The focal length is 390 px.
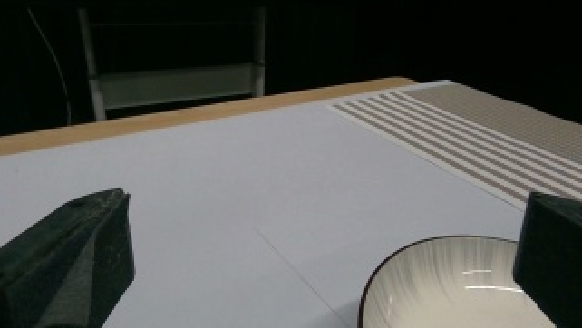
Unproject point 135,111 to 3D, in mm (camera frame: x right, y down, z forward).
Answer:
(-662, -222, 1672)

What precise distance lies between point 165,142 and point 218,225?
6.28 inches

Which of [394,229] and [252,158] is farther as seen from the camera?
[252,158]

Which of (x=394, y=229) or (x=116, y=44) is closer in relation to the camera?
(x=394, y=229)

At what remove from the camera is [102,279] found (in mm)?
71

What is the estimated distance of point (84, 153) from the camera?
385 millimetres

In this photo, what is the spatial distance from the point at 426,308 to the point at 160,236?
0.186 meters

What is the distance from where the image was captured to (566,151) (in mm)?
469

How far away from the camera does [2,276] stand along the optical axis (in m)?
0.052

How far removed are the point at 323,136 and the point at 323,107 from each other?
94mm

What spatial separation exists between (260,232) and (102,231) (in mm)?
228

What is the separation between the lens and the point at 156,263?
0.258m

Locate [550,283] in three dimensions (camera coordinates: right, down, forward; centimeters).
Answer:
(5.4, 2.5, 8.1)

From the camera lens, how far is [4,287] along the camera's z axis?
0.163 feet

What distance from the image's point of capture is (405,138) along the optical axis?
0.470m

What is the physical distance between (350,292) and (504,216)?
17.6 centimetres

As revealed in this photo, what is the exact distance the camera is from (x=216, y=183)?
353 millimetres

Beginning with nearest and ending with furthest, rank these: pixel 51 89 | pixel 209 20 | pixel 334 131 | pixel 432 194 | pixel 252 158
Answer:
pixel 432 194, pixel 252 158, pixel 334 131, pixel 51 89, pixel 209 20

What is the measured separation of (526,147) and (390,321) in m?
0.374

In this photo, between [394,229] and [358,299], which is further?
[394,229]

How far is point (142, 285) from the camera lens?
0.240 metres

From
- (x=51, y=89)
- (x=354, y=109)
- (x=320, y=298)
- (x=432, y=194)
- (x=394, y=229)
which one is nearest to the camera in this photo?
(x=320, y=298)

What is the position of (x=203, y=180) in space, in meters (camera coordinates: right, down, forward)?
(-0.079, 0.015, 0.356)
